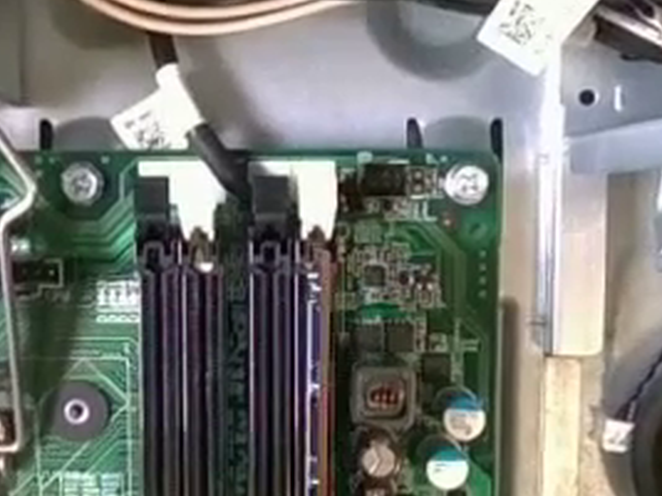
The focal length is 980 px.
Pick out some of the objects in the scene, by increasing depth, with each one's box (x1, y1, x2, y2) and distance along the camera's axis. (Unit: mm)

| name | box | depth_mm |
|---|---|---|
| cylindrical capacitor | [360, 434, 402, 481] | 175 |
| cylindrical capacitor | [434, 387, 488, 444] | 178 |
| cylindrical capacitor | [417, 434, 471, 491] | 178 |

